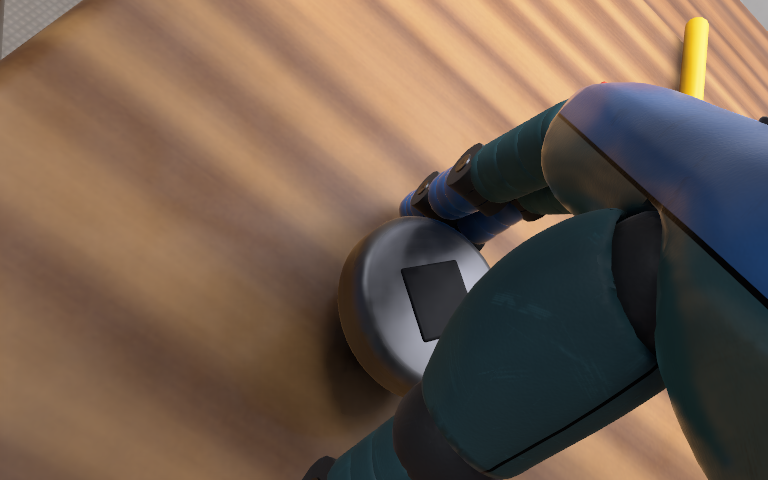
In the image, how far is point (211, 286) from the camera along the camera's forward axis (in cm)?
17.1

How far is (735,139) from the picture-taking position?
0.081 m

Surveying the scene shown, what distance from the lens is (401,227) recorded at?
0.575 feet

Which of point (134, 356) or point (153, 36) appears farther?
point (153, 36)

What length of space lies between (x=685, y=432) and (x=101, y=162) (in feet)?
0.515

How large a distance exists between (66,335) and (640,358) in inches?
5.18

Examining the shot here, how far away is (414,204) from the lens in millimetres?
193

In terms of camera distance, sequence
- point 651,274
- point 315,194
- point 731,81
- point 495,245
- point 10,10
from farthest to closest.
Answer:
1. point 10,10
2. point 731,81
3. point 495,245
4. point 315,194
5. point 651,274

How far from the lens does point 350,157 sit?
0.218 metres

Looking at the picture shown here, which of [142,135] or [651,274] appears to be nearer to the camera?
[651,274]

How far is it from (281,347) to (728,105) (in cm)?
40.8

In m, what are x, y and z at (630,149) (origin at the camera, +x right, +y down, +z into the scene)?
(0.040, -0.015, 0.095)

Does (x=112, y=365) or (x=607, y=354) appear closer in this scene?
(x=607, y=354)

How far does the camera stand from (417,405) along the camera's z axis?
0.343 feet

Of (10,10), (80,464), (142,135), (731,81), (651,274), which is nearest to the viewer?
(651,274)

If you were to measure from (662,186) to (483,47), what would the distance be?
0.741ft

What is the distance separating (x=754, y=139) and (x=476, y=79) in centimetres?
20.8

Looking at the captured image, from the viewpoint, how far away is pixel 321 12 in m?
0.238

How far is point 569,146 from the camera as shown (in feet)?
0.369

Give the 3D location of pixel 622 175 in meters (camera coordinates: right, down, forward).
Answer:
(0.038, -0.010, 0.093)

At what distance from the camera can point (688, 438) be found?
0.071 m

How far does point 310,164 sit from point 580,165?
4.63 inches

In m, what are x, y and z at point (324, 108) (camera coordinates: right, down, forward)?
(-0.022, -0.049, 0.220)
